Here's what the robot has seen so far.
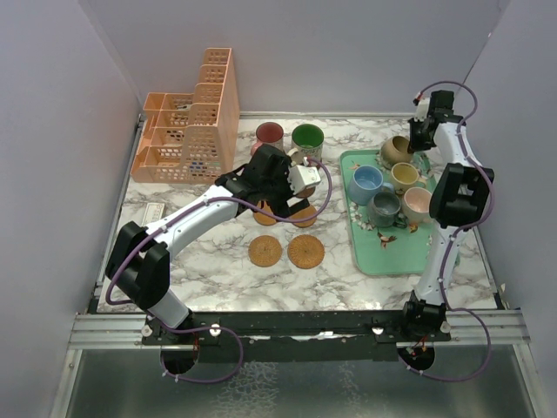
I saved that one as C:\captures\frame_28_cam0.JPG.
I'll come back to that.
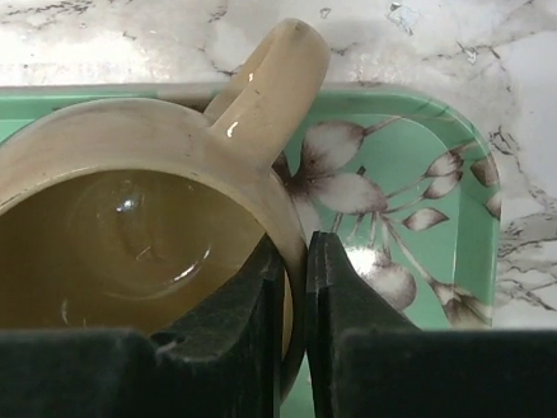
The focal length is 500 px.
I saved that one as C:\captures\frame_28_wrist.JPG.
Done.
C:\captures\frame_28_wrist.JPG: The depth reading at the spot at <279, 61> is 13 cm.
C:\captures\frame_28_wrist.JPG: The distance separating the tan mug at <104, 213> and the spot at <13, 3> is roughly 9 cm.
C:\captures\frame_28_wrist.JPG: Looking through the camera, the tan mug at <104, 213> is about 17 cm away.
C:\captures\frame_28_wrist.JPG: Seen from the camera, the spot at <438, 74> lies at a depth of 19 cm.
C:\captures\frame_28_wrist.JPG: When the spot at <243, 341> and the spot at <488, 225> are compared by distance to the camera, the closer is the spot at <243, 341>.
